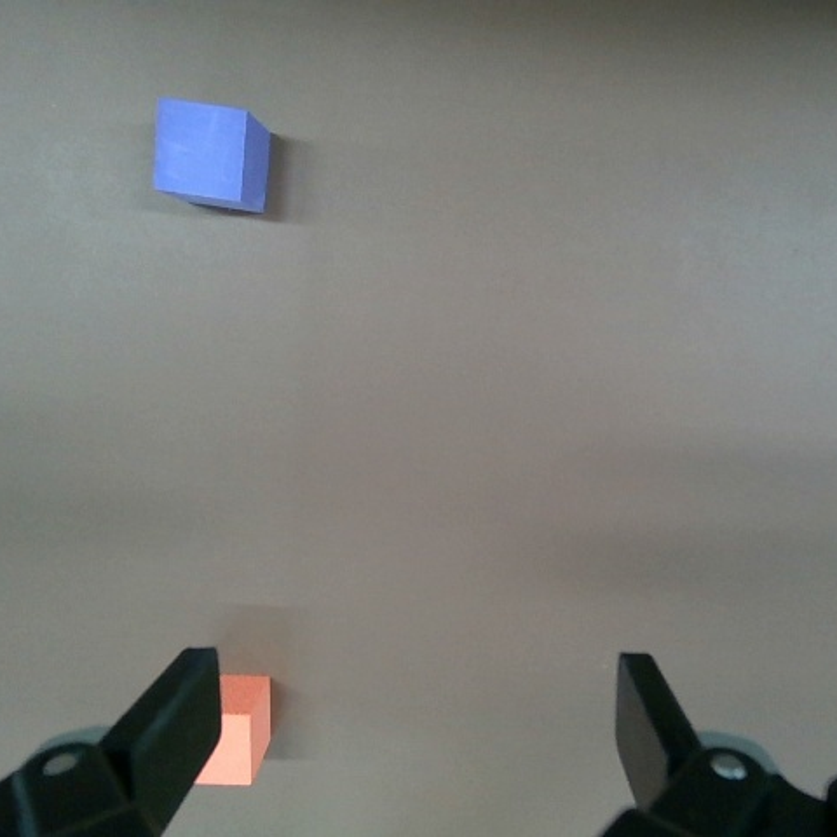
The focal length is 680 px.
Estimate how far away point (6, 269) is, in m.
0.52
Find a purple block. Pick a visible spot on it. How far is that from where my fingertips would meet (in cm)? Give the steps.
Where the fingertips would meet: at (425, 666), depth ≈ 16.4 cm
Purple block: at (210, 154), depth ≈ 45.4 cm
Forward = object depth - fingertip depth = 45.4 - 16.4 = 29.0 cm
Right of the fingertips ≈ -16.5 cm
Down from the fingertips ≈ -24.1 cm
Straight-line distance = sqrt(forward^2 + right^2 + down^2) = sqrt(29.0^2 + (-16.5)^2 + (-24.1)^2) = 41.2 cm
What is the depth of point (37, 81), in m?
0.50
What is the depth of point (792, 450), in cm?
56.7
